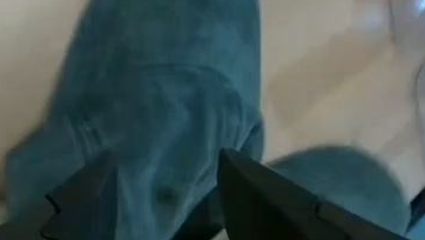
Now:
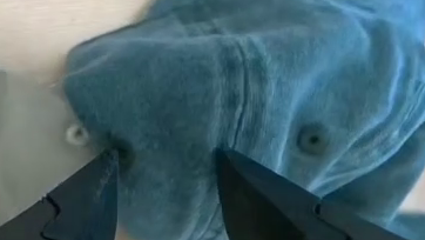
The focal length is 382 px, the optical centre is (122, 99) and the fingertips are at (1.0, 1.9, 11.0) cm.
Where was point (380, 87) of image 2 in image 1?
[201, 145]
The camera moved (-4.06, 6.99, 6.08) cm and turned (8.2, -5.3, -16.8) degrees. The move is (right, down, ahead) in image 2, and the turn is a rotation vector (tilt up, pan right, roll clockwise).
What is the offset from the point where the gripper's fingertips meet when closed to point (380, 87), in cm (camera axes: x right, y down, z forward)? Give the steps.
In image 1: (201, 145)
Lens distortion: small
Corrected for the turn = (201, 145) rotated by (-8.2, 5.3, 16.8) degrees = (215, 230)
Parallax in x = 215 − 380 = -165 px
Pixels from centre = 215 − 122 = 93 px
Depth = (focal length × move right − pixels from centre × move ahead) / parallax = (382 × (-4.06) − 93 × 6.08) / (-165) = (-1550.92 − 565.44) / (-165) = -2116.36 / (-165) = 12.8 cm
Right of the camera ≈ 8.8 cm
Down from the camera ≈ -0.4 cm
From the fingertips = (right, down, depth) − fingertips = (8.8, -0.4, 12.8) − (1.0, 1.9, 11.0) = (7.8, -2.3, 1.8) cm
Between the fingers? no
